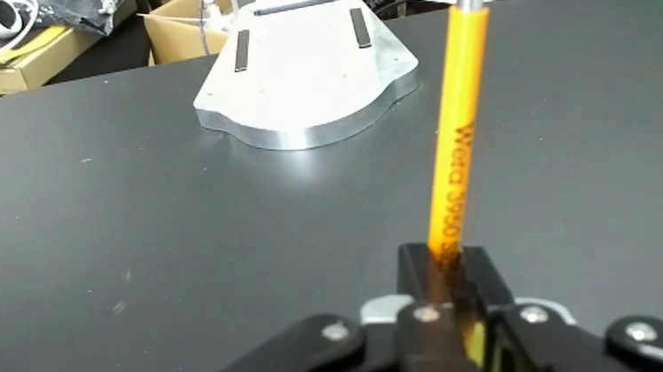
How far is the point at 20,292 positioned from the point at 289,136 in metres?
0.210

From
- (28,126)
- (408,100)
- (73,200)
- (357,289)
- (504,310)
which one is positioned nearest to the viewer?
(504,310)

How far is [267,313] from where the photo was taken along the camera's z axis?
1.176 feet

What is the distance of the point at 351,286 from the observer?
363 mm

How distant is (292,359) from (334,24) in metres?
0.542

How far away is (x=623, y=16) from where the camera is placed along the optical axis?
1.886 ft

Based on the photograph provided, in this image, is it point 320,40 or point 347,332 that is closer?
point 347,332

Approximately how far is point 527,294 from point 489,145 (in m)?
0.142

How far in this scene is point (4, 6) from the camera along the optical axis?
1.450 m

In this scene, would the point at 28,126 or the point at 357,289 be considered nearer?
the point at 357,289

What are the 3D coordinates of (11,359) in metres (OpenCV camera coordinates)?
(-0.182, 0.099, 0.364)

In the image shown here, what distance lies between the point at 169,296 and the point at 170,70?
327mm

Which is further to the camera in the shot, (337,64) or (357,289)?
(337,64)

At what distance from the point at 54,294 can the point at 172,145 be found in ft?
0.549

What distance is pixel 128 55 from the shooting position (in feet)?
4.885

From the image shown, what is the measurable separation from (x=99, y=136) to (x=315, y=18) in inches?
9.18

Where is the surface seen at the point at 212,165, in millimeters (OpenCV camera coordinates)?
(-90, -16, 492)

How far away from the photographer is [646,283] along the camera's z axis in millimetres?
331

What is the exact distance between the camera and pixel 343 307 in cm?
35.2

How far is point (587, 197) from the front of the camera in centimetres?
39.1

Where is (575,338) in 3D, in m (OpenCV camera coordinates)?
(0.045, 0.028, 0.119)

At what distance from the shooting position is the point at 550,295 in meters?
0.335

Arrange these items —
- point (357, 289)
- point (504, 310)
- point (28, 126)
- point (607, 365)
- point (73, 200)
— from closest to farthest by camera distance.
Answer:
1. point (607, 365)
2. point (504, 310)
3. point (357, 289)
4. point (73, 200)
5. point (28, 126)
